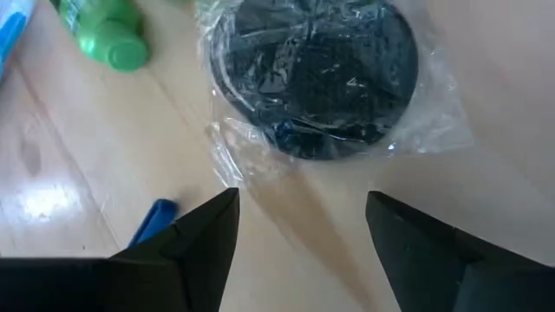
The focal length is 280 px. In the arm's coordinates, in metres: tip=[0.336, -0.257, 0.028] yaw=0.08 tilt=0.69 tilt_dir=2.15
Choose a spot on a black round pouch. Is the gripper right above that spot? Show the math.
Black round pouch: pixel (316, 74)
Where the gripper would land: (305, 207)
Gap right in the picture: about 0.010 m
Gap up in the picture: about 0.048 m
Picture right, in the arm's axes = (cos(yaw), sin(yaw)) = (cos(0.08), sin(0.08)) = (0.997, 0.080)
Picture up, in the arm's axes = (-sin(yaw), cos(yaw)) = (-0.080, 0.997)
Move = gap right * picture right + gap up * picture up = 0.010 * (0.997, 0.080) + 0.048 * (-0.080, 0.997) = (0.006, 0.049) m
Goal = tip + move = (0.336, -0.257) + (0.006, 0.049) = (0.342, -0.208) m
Length of the move = sqrt(0.006^2 + 0.049^2) = 0.049 m
Lined up (within 0.02 m)? 0.049 >= 0.02, so no
